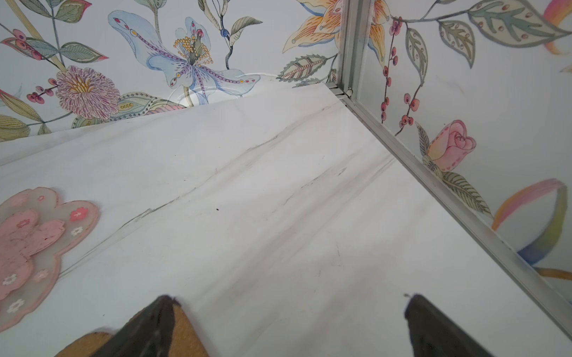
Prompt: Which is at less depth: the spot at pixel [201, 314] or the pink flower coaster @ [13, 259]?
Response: spot at pixel [201, 314]

